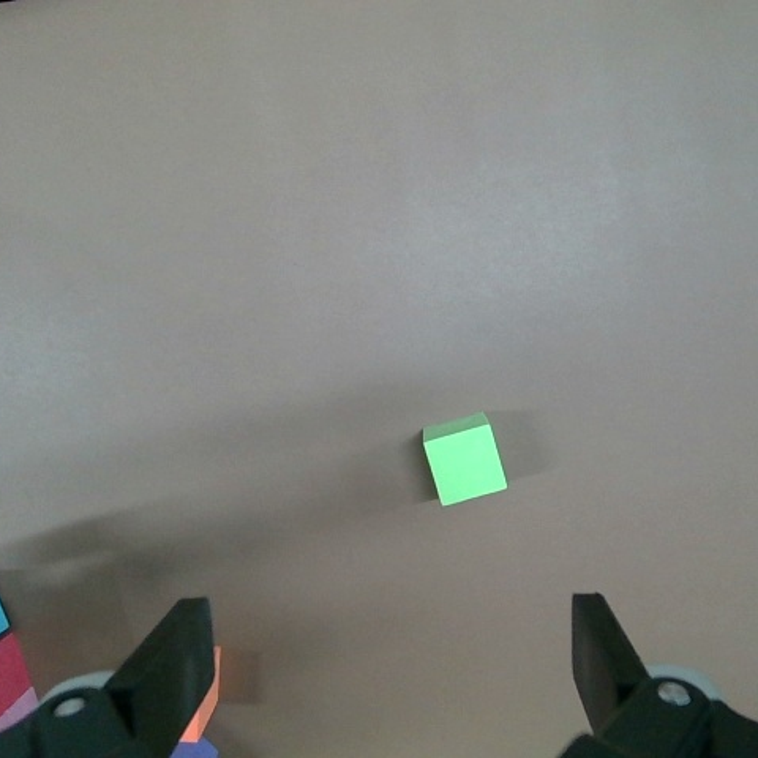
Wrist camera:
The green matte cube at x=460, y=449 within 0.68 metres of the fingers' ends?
Yes

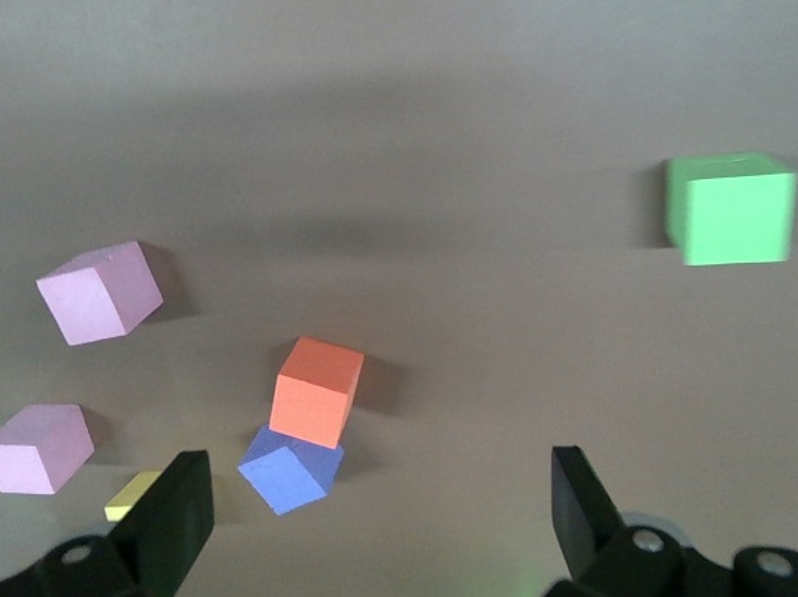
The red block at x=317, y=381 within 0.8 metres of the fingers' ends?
Yes

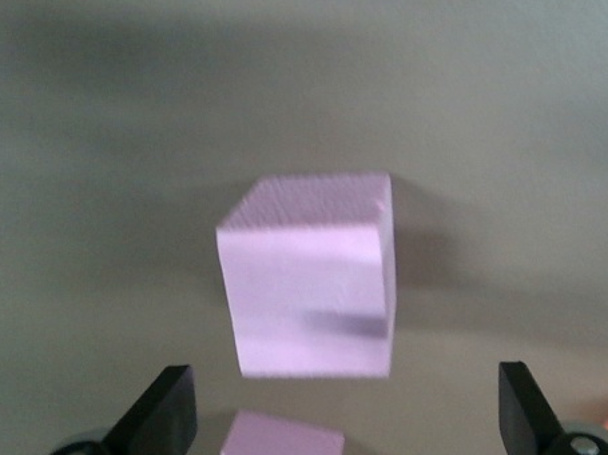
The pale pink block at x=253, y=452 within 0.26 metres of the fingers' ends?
Yes

